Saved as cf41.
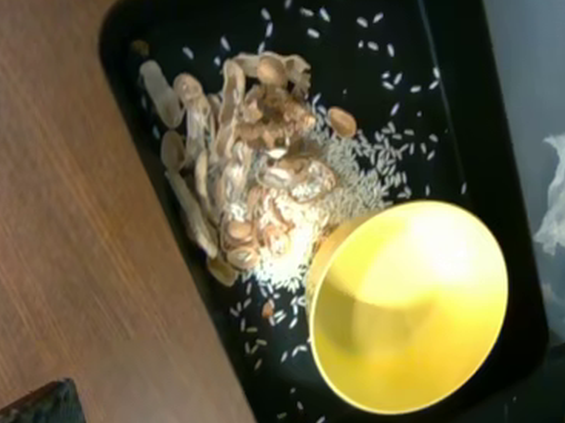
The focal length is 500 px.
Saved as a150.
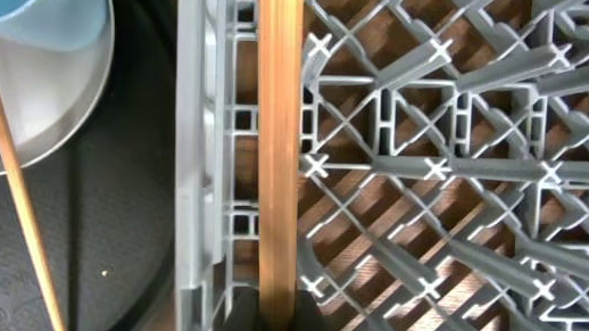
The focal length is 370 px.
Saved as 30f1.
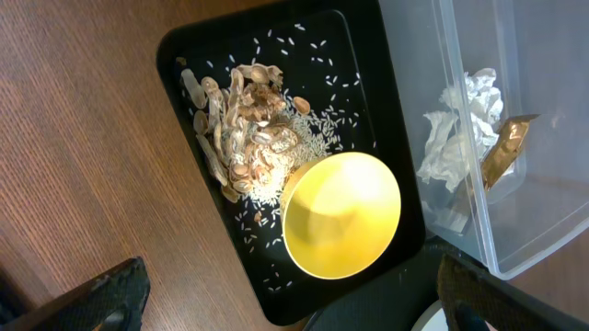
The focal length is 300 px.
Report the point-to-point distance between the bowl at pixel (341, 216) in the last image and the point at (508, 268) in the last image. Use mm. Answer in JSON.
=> {"answer_mm": 160}
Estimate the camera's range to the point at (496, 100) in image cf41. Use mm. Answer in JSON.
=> {"answer_mm": 267}
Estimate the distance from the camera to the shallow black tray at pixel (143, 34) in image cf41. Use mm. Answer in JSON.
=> {"answer_mm": 251}
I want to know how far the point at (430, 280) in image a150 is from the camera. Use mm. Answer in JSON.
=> {"answer_mm": 169}
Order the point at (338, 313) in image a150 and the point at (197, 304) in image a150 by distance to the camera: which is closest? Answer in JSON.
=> {"answer": "point at (197, 304) in image a150"}
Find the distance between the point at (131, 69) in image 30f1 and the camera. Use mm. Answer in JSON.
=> {"answer_mm": 235}
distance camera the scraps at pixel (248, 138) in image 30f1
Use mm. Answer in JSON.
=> {"answer_mm": 263}
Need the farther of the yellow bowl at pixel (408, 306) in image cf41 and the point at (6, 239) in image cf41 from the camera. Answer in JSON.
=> {"answer": "yellow bowl at pixel (408, 306) in image cf41"}
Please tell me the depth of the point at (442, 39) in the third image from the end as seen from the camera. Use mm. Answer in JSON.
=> {"answer_mm": 282}
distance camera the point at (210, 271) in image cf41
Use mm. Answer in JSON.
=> {"answer_mm": 276}
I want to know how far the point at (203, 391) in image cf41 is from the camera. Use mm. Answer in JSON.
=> {"answer_mm": 293}
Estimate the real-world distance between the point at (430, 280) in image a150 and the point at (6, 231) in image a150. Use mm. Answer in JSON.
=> {"answer_mm": 270}
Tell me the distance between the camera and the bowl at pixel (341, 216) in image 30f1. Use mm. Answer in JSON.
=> {"answer_mm": 312}
